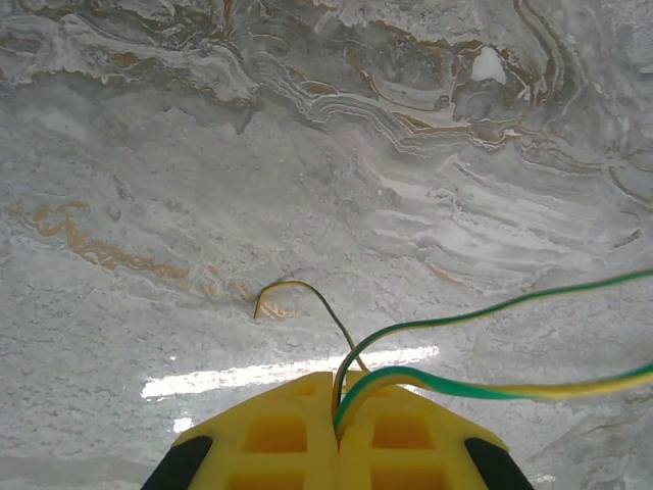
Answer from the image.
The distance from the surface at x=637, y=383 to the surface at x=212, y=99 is 32.7 centimetres.
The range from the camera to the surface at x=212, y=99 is 17.2 centimetres.
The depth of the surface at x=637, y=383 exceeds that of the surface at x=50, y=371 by 10.9 centimetres.
